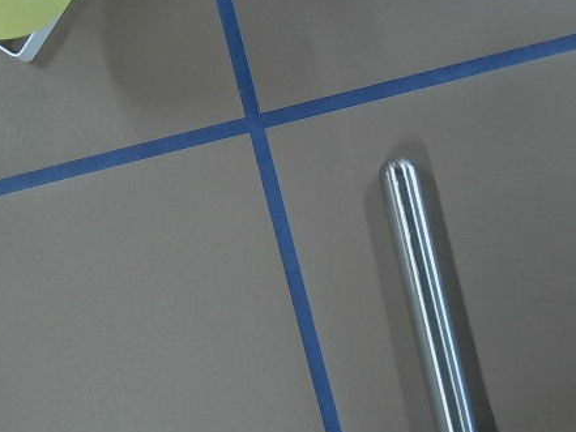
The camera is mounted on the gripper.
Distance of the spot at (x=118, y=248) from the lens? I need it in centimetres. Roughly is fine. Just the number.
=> 39
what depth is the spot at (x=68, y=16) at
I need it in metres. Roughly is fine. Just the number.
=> 0.39
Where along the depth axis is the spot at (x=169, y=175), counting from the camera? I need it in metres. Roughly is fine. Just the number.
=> 0.39
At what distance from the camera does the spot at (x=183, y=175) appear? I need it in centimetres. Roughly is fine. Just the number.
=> 39
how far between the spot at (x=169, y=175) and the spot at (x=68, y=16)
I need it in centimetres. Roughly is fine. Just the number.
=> 12
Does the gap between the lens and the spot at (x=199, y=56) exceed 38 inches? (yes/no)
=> no
